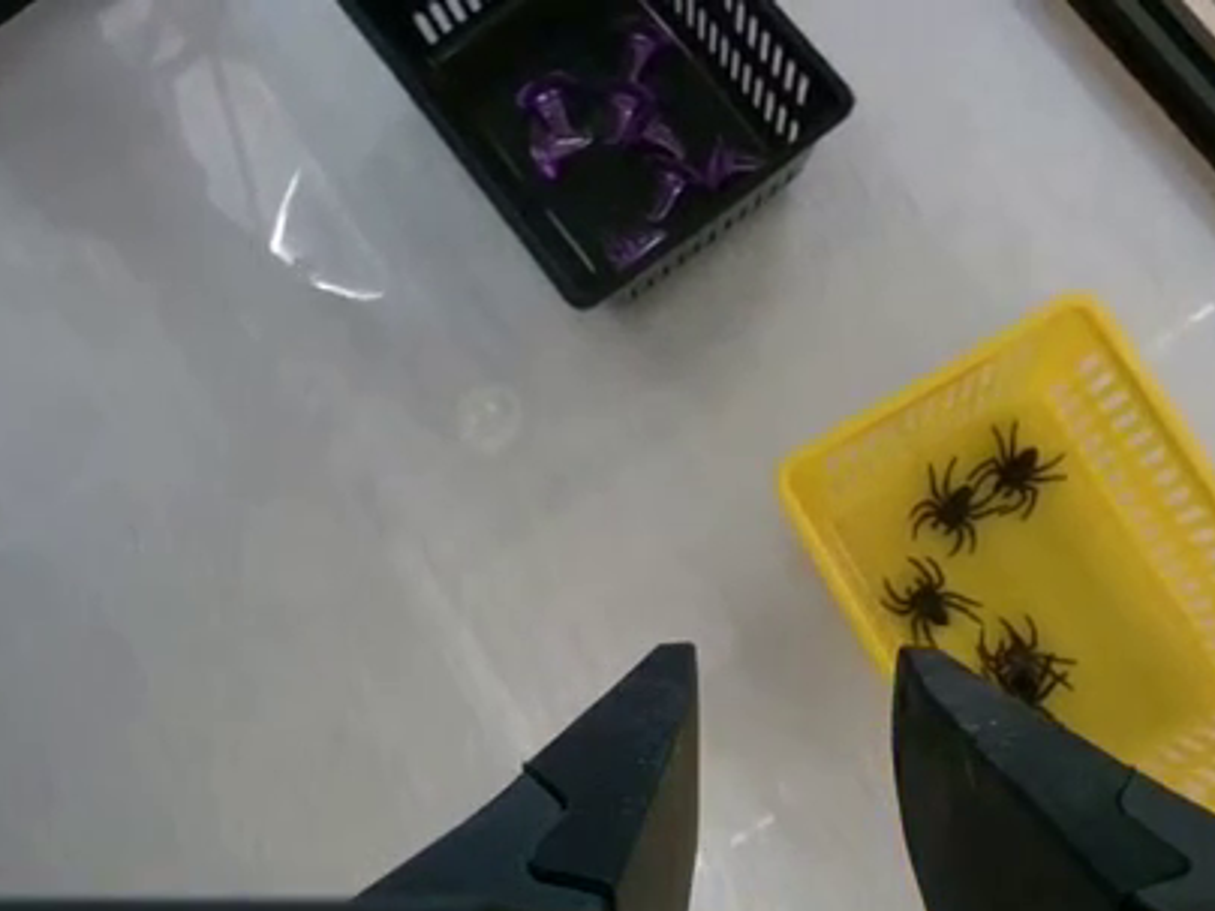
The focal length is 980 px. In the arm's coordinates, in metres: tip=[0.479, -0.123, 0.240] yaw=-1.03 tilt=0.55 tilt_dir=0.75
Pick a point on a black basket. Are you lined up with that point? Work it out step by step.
Black basket: at (639, 121)
Spot straight below the gripper: (838, 711)
Error right in the image ~ -0.069 m
Error up in the image ~ 0.217 m
Image right, in the arm's axes = (cos(yaw), sin(yaw)) = (cos(-1.03), sin(-1.03)) = (0.515, -0.857)
Image up, in the arm's axes = (-sin(yaw), cos(yaw)) = (0.857, 0.515)
Move = error right * image right + error up * image up = -0.069 * (0.515, -0.857) + 0.217 * (0.857, 0.515) = (0.150, 0.171) m
New position = tip + move = (0.479, -0.123) + (0.150, 0.171) = (0.629, 0.048) m
Length of the move = sqrt(0.150**2 + 0.171**2) = 0.227 m
Lined up (within 0.02 m)? 0.227 >= 0.02, so no
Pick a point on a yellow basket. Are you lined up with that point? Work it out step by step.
Yellow basket: at (1078, 560)
Spot straight below the gripper: (838, 711)
Error right in the image ~ 0.083 m
Error up in the image ~ 0.051 m
Image right, in the arm's axes = (cos(yaw), sin(yaw)) = (cos(-1.03), sin(-1.03)) = (0.515, -0.857)
Image up, in the arm's axes = (-sin(yaw), cos(yaw)) = (0.857, 0.515)
Move = error right * image right + error up * image up = 0.083 * (0.515, -0.857) + 0.051 * (0.857, 0.515) = (0.086, -0.045) m
New position = tip + move = (0.479, -0.123) + (0.086, -0.045) = (0.565, -0.168) m
Length of the move = sqrt(0.086**2 + (-0.045)**2) = 0.097 m
Lined up (within 0.02 m)? 0.097 >= 0.02, so no
